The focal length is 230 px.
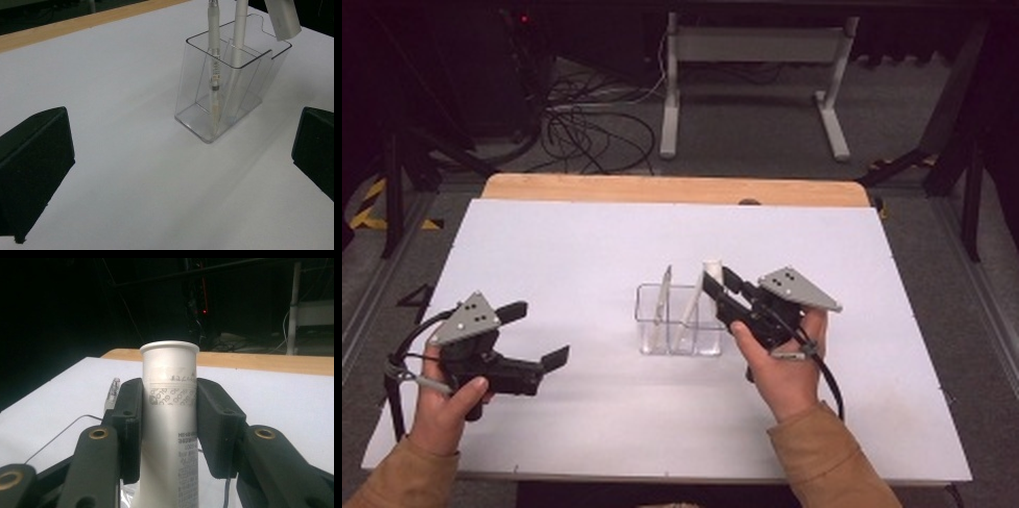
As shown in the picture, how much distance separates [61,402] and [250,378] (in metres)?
0.342

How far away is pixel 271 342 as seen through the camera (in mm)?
1772

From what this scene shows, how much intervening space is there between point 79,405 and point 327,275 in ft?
5.540

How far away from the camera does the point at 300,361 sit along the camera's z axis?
418mm

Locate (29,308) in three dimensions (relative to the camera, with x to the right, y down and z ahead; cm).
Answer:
(-57.2, -31.1, 89.0)

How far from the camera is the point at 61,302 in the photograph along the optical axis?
40.74 inches

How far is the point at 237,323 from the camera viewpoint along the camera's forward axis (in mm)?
1905

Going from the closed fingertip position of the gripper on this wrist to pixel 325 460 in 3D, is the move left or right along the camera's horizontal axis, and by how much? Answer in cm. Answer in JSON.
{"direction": "right", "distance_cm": 15.1}

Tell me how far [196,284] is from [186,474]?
2.160 m

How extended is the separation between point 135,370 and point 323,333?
1904 mm

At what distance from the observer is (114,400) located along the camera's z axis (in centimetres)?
15.5

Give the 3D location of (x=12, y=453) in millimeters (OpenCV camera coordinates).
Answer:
(-229, 105, 315)

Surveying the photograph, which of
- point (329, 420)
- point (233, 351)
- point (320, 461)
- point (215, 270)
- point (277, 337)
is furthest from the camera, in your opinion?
point (233, 351)

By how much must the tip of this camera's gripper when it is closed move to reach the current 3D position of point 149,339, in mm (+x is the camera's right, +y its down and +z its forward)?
(-121, -308, 1468)

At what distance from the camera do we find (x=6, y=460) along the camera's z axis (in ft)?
0.998

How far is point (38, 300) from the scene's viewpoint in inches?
36.57

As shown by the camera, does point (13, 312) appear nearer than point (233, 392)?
No

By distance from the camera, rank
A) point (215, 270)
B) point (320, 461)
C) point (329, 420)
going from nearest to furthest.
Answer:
point (320, 461), point (329, 420), point (215, 270)

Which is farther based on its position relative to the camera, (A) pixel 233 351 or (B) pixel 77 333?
(A) pixel 233 351

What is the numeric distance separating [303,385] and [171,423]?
1.000ft

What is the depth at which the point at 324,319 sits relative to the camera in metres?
1.502

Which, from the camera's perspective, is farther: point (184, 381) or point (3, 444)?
point (3, 444)

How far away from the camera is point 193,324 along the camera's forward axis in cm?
198.0

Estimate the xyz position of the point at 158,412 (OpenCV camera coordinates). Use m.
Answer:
(-0.004, 0.012, 0.090)

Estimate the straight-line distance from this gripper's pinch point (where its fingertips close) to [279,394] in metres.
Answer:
0.260

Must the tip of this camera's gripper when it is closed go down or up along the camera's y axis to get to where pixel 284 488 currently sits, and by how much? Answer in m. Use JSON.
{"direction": "down", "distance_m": 0.016}

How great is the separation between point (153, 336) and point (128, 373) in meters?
1.135
